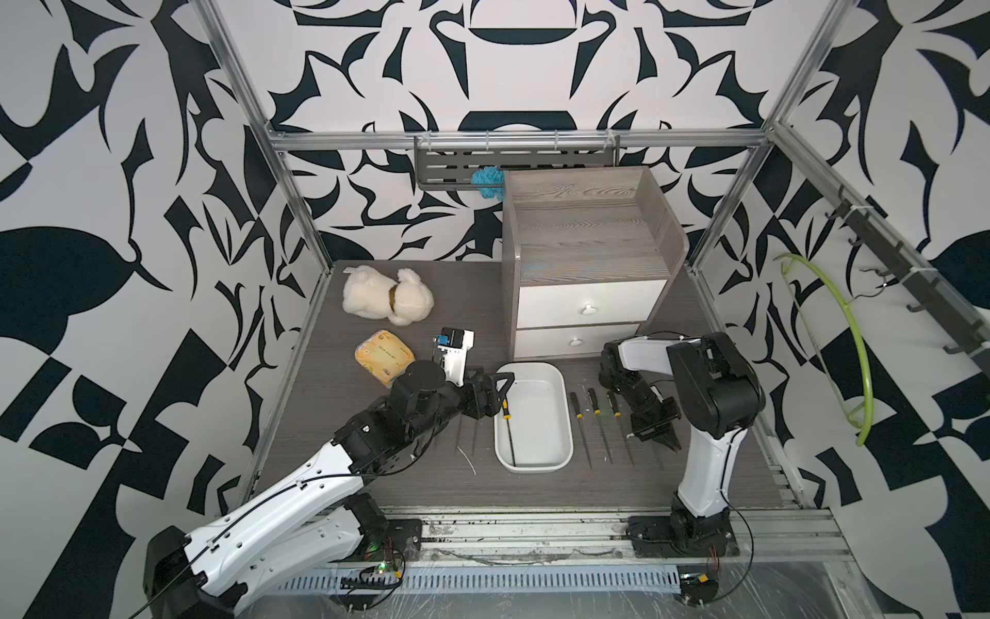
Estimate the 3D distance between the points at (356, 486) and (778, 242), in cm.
102.4
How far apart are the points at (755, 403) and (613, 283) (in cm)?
32.6
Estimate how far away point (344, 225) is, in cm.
116.9
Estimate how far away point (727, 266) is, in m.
1.13
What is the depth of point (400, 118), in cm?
92.0
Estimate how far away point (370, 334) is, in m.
1.02
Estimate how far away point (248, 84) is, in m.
0.84
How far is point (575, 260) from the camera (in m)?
0.80
